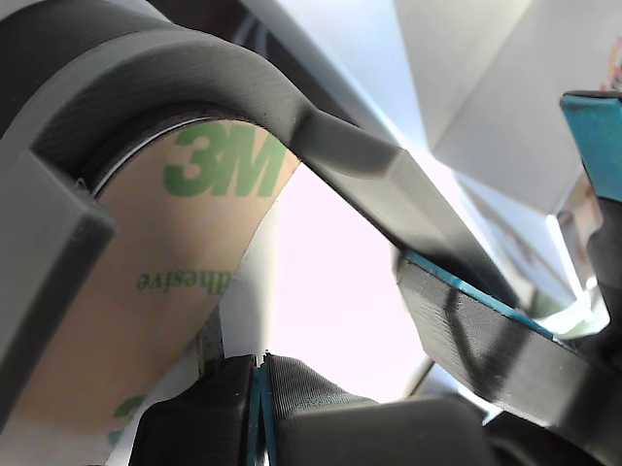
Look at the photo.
**For this image, determine the depth of the liner near 155,281. Round it. Use a full sentence.**
The depth of the liner near 155,281 is 11 cm.

**Depth estimate for the holder near 48,242, please. Round it. Use a full sentence.**
Measured from the camera, the holder near 48,242 is 8 cm away.

**The holder near 48,242 from the liner near 155,281, distance? Round it. Use a full sentence.**
The distance from the holder near 48,242 to the liner near 155,281 is 3 cm.

**Is it more than 40 cm from the camera to point 543,179?**
no

**What's the z-distance of point 223,80 from the camera? Round it. Use a full sentence.**
The camera depth at point 223,80 is 11 cm.

**I'd like the distance from the camera to point 531,129. Round it. Use a full sentence.**
As far as I can tell, point 531,129 is 32 cm from the camera.

**Give me the range from the camera to point 464,41. Round it. Use a full sentence.**
Point 464,41 lies at roughly 32 cm from the camera.

**Compute the depth of point 339,367 in camera coordinates. Round it. Use a full sentence.**
Point 339,367 is at a depth of 16 cm.

